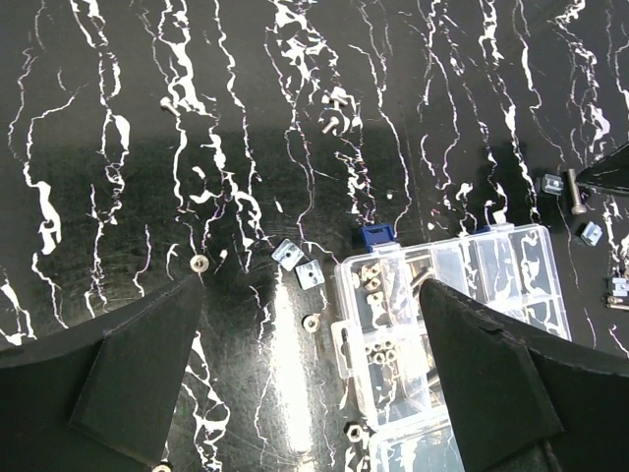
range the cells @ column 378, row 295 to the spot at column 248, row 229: 13 cm
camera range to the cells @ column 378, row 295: 33 cm
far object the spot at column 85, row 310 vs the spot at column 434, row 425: The spot at column 434, row 425
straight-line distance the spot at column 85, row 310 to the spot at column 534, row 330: 28 cm
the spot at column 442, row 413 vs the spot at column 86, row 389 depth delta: 22 cm
